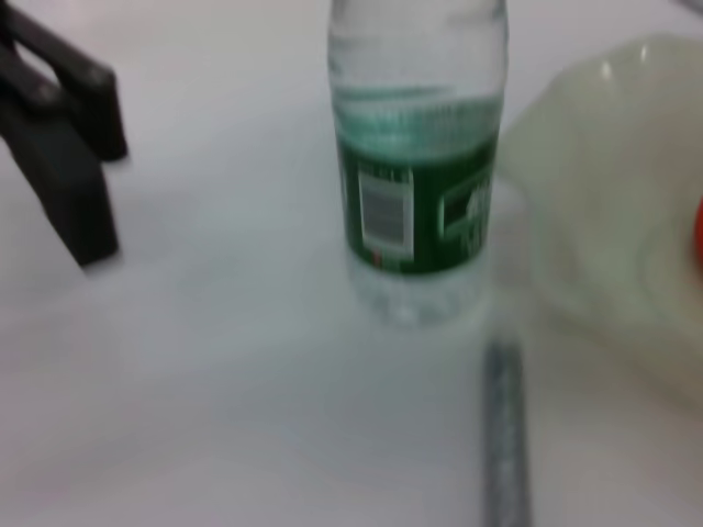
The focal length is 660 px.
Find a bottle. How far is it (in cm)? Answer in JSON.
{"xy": [419, 66], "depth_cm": 20.3}
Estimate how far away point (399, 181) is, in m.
0.227
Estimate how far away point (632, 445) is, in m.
0.234
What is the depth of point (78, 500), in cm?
23.0
